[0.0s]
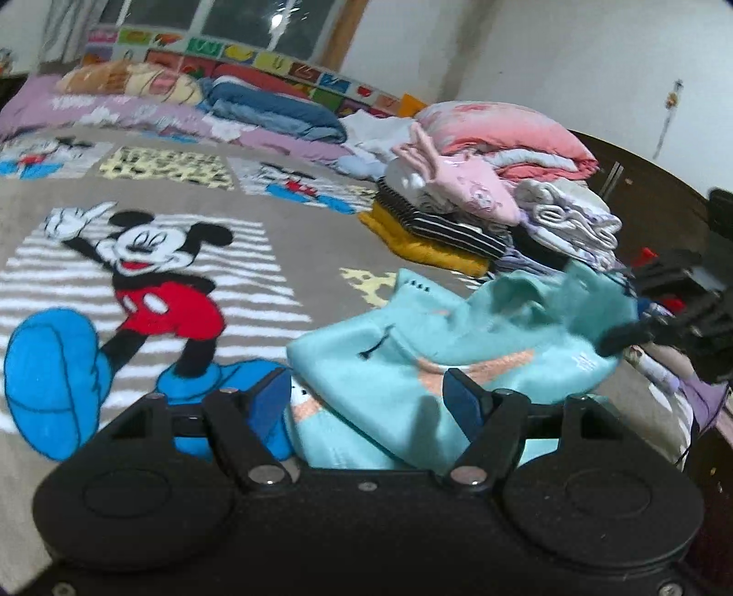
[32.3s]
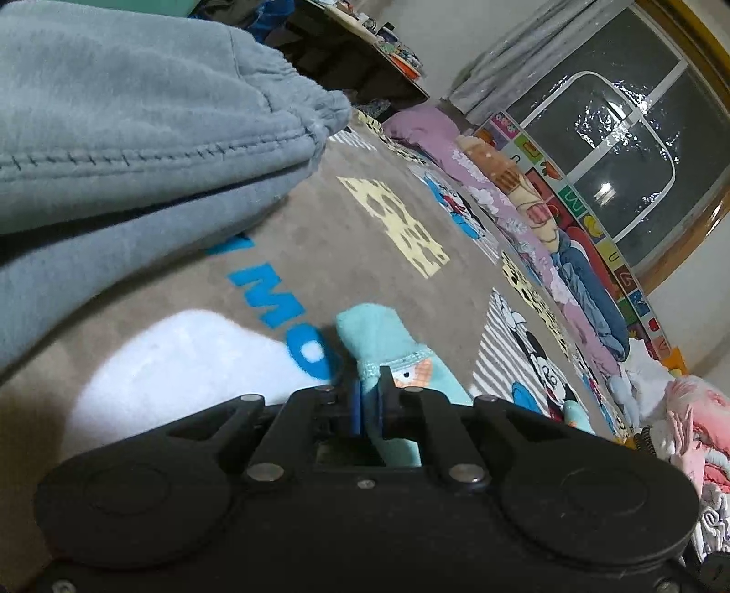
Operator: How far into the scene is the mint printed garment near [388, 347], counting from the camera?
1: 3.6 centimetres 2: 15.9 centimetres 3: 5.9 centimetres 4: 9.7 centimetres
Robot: 2
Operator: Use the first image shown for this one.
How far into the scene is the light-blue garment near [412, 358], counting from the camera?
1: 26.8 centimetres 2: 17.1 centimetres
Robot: 2
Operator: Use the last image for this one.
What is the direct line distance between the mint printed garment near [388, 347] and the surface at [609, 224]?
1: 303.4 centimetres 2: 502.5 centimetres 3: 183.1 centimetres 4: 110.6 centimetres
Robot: 3
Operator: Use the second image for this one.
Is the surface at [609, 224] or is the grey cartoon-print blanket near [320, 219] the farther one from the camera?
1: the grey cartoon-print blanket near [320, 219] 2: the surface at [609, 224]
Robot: 2
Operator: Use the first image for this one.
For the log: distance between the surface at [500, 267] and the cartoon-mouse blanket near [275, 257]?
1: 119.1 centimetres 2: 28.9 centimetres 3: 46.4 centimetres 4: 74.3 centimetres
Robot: 3
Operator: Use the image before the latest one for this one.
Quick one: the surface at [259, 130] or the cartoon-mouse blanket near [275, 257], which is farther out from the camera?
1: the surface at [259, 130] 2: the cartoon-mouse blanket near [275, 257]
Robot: 1
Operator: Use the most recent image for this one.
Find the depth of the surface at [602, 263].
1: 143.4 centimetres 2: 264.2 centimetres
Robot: 1
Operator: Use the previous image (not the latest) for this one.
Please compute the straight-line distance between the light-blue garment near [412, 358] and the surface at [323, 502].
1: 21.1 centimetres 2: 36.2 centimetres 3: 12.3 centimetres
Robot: 3
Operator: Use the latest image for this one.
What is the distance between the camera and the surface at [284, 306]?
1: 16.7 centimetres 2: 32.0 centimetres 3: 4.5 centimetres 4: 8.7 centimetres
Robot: 1
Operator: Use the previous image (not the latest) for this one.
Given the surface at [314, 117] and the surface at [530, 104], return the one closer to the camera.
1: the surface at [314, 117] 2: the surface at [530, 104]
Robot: 1
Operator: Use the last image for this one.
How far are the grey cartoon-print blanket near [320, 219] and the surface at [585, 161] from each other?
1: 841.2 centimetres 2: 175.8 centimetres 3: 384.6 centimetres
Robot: 2
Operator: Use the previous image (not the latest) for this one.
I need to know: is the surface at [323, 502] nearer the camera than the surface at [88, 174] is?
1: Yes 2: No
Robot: 1
